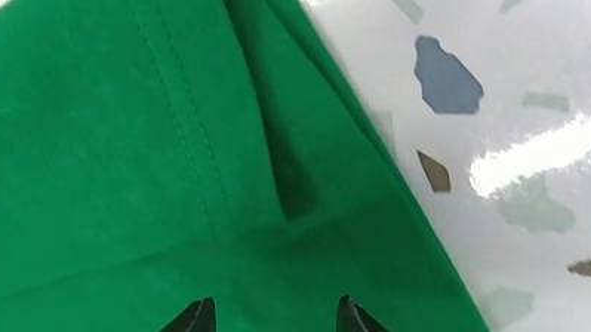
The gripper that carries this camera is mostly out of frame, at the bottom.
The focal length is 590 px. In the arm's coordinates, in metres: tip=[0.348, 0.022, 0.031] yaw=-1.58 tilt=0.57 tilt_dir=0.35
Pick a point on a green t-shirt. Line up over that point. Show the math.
Green t-shirt: at (144, 141)
Spot straight below the gripper: (289, 287)
Gap right in the picture ≈ -0.037 m
Gap up in the picture ≈ 0.042 m
Picture right, in the arm's axes = (cos(yaw), sin(yaw)) = (cos(-1.58), sin(-1.58)) = (-0.009, -1.000)
Picture up, in the arm's axes = (-sin(yaw), cos(yaw)) = (1.000, -0.009)
Move = gap right × picture right + gap up × picture up = -0.037 × (-0.009, -1.000) + 0.042 × (1.000, -0.009) = (0.042, 0.037) m
New position = tip + move = (0.348, 0.022) + (0.042, 0.037) = (0.390, 0.059) m
Length of the move = √(0.042² + 0.037²) = 0.056 m
Lined up before moving (within 0.02 m)? 0.056 ≥ 0.02, so no
